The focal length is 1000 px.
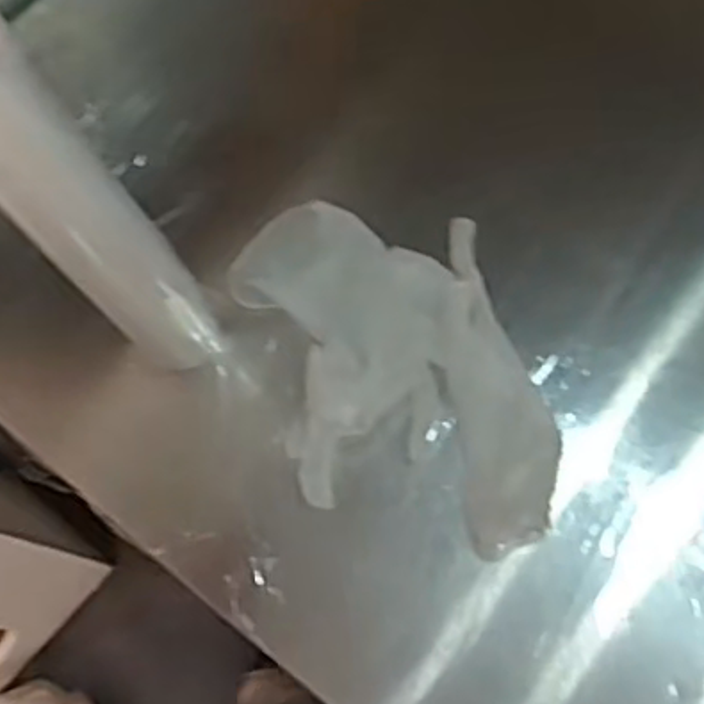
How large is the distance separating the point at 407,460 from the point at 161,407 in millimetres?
421

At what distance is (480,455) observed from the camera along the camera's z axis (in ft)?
1.971

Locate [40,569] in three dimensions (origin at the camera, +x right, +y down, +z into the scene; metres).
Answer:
(-0.385, 0.271, 1.339)

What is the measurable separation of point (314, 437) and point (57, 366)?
1.489ft

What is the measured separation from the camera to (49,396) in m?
0.998

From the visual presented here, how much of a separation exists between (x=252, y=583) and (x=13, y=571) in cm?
81.0

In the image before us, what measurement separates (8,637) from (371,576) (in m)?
0.901

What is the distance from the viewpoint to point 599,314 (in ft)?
4.925

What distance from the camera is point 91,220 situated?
0.484 metres

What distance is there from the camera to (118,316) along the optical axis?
0.570 meters

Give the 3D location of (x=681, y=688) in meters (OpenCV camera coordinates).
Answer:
(0.464, 0.472, 1.379)

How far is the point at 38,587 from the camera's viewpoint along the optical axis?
1.351m

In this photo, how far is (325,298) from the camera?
0.634m

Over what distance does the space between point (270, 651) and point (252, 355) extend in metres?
0.182

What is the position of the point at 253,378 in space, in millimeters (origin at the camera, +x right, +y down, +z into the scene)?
(-61, 16, 658)

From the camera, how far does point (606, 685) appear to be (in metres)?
1.448

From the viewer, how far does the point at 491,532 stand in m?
0.563

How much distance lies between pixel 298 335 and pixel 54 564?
32.93 inches
